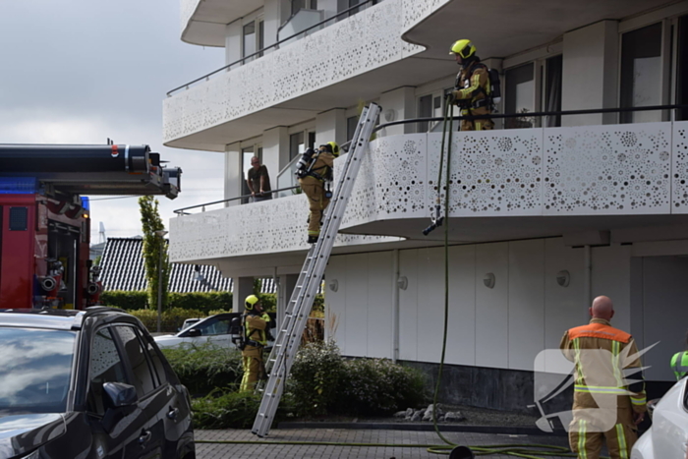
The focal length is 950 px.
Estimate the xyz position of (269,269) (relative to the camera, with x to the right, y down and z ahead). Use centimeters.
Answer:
(-208, 113, 2655)

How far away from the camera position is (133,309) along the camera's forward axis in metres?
49.9

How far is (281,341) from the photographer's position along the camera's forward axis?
13359mm

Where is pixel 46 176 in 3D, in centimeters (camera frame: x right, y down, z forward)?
(-342, -61, 1087)

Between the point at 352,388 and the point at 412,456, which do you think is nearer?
the point at 412,456

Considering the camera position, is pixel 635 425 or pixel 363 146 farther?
pixel 363 146

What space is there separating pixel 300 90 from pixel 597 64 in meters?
8.05

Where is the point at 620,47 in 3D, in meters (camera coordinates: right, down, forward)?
(4.19, -2.75, 14.31)

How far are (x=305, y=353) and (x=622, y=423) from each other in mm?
6869

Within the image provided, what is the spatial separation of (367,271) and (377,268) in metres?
0.50

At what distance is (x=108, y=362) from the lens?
5652 millimetres

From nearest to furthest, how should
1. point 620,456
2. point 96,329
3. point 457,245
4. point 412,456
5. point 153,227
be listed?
point 96,329 < point 620,456 < point 412,456 < point 457,245 < point 153,227

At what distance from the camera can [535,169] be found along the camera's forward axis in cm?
1224

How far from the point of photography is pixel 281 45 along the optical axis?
2281 cm

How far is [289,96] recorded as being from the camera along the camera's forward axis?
21.2 meters

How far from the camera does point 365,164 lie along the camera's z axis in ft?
44.9

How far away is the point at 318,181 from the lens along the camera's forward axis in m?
15.9

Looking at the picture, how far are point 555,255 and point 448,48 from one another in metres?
3.96

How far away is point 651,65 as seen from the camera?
548 inches

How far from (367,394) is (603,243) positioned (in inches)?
167

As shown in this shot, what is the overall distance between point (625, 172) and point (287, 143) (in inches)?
538

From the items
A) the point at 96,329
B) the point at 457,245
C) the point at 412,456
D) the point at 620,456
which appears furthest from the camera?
the point at 457,245

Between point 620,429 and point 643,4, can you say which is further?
point 643,4
